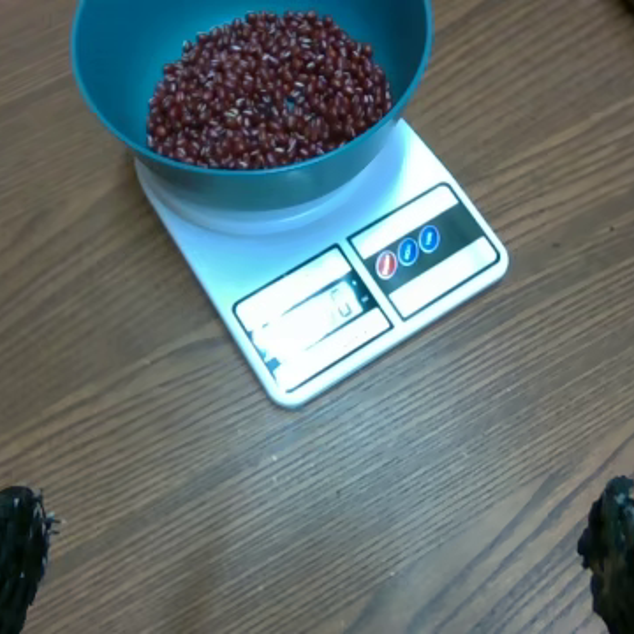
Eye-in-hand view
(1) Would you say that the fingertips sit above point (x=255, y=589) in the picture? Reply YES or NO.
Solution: YES.
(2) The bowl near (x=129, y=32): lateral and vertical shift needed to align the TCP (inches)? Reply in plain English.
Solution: Move 4.0 in to the left and 3.0 in up.
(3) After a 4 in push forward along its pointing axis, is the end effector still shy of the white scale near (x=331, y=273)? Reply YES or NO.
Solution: YES
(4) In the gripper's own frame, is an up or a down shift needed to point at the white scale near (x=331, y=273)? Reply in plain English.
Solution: In the gripper frame, pointing straight at the white scale near (x=331, y=273) requires the gripper to move down.
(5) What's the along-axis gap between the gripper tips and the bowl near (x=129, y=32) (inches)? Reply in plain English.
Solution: 10.2 in ahead.
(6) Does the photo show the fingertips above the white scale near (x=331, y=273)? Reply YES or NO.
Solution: NO.
